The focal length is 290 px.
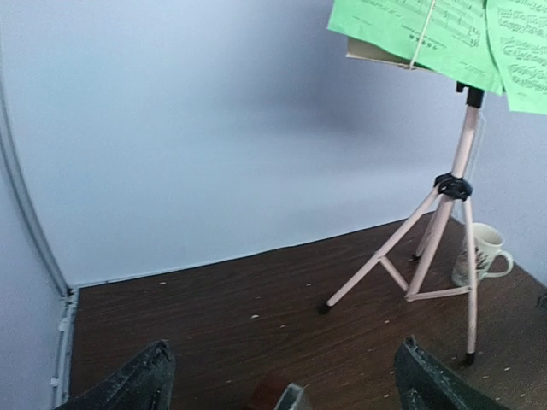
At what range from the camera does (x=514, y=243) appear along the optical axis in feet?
2.28

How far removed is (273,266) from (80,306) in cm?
43.2

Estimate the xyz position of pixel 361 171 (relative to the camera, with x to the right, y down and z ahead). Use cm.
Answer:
(19.7, -10.5, 69.2)

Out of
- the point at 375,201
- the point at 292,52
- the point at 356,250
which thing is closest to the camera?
the point at 292,52

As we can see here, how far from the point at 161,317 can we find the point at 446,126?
35.25 inches

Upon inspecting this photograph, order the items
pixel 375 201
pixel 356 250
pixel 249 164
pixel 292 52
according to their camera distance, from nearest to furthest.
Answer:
1. pixel 292 52
2. pixel 249 164
3. pixel 356 250
4. pixel 375 201

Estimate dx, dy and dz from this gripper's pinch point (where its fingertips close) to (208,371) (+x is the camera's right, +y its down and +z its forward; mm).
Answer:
(-117, 197, 305)

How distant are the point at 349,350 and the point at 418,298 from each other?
0.531 feet

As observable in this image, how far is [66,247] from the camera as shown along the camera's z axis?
48.5 cm

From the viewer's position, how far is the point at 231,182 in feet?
1.89

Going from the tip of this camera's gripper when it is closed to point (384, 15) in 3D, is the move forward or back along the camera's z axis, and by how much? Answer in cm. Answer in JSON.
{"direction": "forward", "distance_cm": 13.9}

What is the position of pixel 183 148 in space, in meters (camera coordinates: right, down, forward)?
(-0.182, -0.121, 0.503)

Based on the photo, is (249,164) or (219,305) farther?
(249,164)

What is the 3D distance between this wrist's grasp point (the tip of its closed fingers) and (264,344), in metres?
0.40

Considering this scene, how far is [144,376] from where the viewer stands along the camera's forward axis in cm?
7.1

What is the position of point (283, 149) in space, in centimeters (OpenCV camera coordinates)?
(0.3, -13.1, 58.5)

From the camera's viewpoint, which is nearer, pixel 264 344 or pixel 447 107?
pixel 264 344

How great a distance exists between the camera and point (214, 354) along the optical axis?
0.43 m

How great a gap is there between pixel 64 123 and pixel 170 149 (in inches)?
8.22

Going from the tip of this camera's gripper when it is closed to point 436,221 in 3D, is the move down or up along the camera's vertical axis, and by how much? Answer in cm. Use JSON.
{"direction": "up", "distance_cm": 3.9}

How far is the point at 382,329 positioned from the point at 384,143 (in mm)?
444

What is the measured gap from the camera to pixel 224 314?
50.4 cm

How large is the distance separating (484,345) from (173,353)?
58.1 centimetres

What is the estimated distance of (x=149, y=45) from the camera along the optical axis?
0.39 metres

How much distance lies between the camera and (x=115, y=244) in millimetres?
530

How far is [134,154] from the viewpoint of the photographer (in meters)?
0.47

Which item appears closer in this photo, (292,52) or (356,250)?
(292,52)
